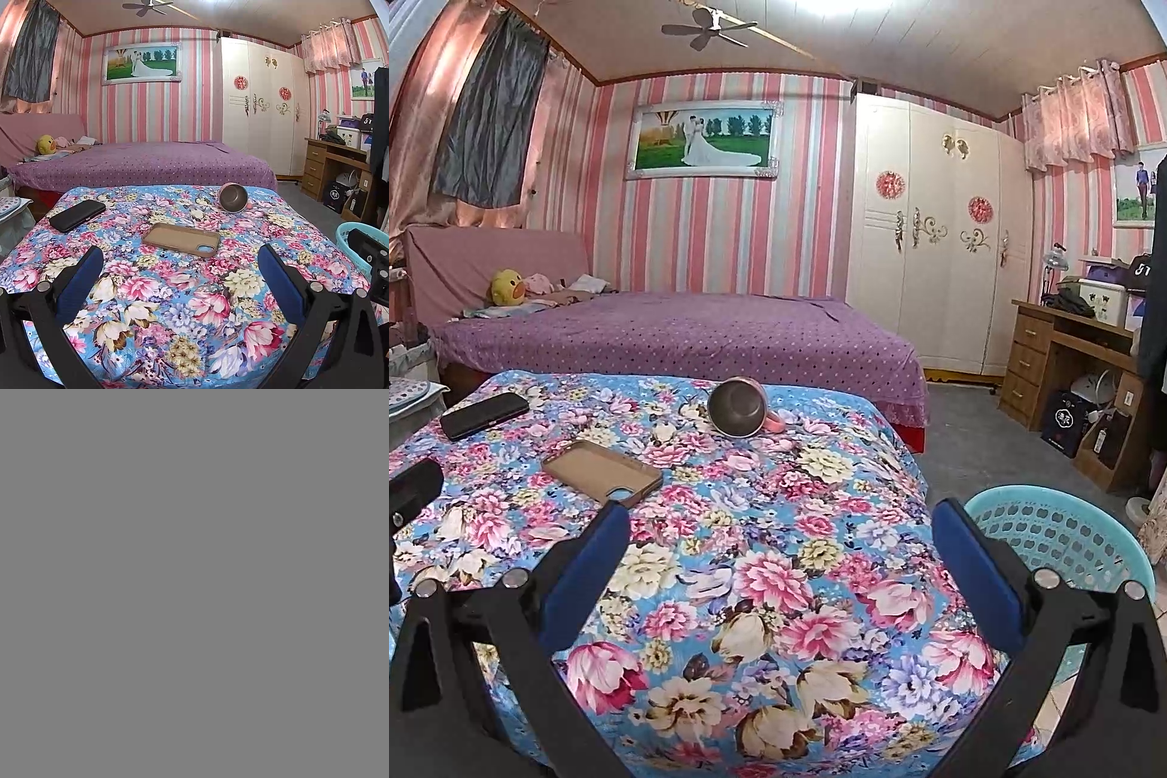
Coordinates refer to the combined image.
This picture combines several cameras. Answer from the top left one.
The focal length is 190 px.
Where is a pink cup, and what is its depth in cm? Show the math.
Position in the image: (234, 197)
Edges: (227, 211), (238, 184)
Size in the image = sqrt((238 - 227)^2 + (211 - 184)^2) = 29 px
Real size: about 7.7 cm
Distance from the camera = focal length * real size / size in the image = 190 * 7.7 / 29 = 50.4 cm
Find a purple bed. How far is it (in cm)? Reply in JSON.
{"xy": [143, 168], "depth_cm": 115.1}
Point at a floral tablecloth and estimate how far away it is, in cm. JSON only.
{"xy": [167, 293], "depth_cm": 23.6}
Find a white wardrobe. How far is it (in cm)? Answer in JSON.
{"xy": [265, 116], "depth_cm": 235.7}
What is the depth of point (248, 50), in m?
2.016
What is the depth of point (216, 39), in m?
2.237
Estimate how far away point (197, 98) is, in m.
2.801
